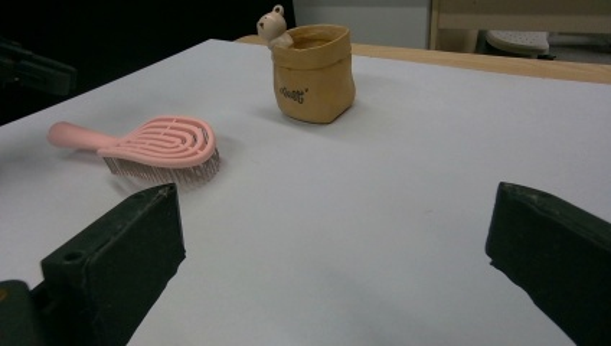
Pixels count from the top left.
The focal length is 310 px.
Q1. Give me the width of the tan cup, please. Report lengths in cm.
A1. about 7.6 cm

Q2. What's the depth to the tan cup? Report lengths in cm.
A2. about 29.1 cm

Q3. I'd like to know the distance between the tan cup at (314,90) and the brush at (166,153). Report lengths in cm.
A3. about 14.2 cm

